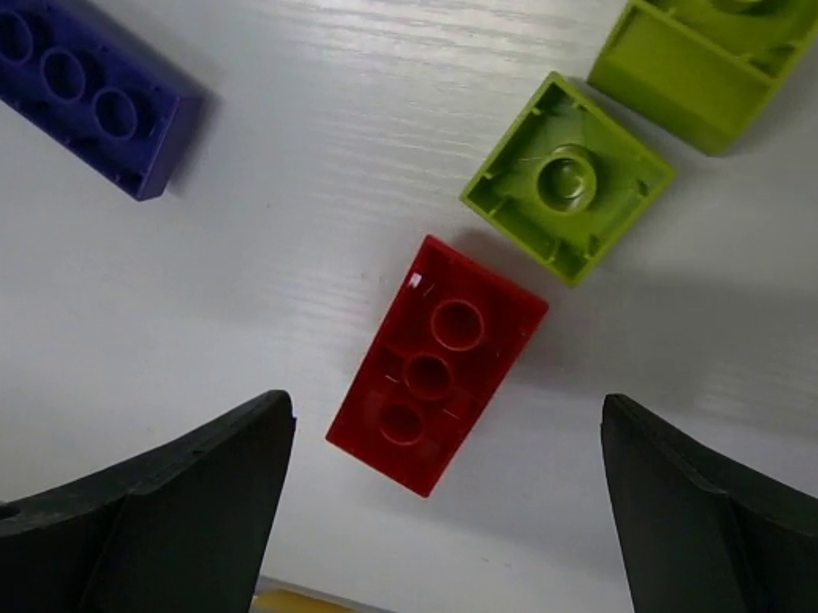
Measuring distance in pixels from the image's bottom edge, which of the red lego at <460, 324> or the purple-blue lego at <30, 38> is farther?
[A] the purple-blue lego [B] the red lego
[A] the purple-blue lego
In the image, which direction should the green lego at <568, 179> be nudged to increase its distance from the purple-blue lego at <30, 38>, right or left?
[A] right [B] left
[A] right
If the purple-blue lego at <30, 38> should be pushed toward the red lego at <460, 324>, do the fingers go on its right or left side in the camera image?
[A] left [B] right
[A] left
